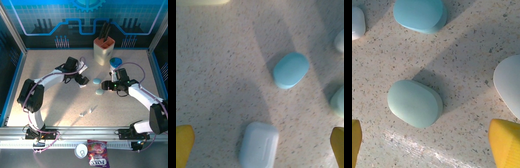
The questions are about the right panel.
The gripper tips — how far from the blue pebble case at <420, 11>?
About 0.12 m straight-line.
